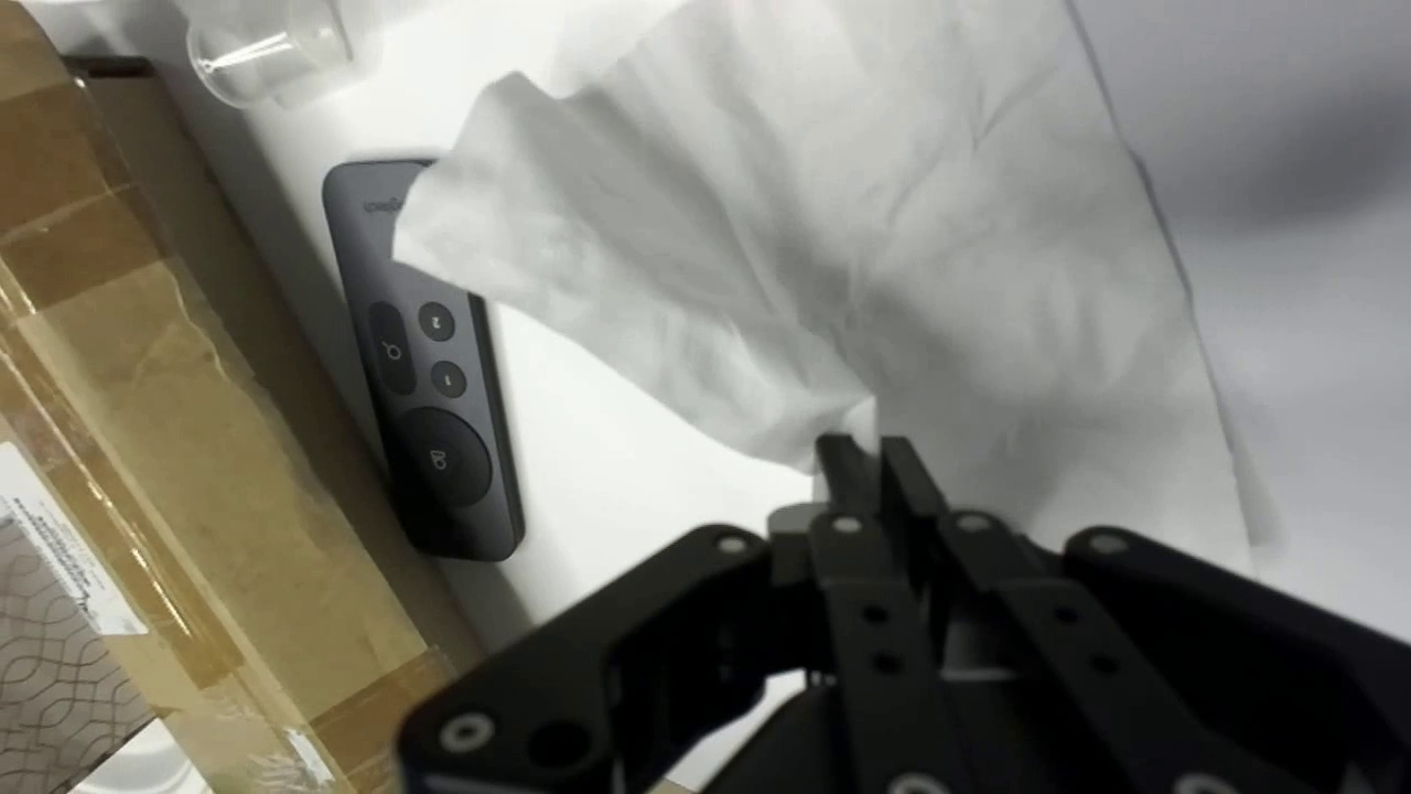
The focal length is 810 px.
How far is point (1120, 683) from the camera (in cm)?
8.5
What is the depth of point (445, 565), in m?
0.307
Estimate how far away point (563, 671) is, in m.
0.094
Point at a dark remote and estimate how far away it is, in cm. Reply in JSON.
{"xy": [426, 364], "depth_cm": 26.4}
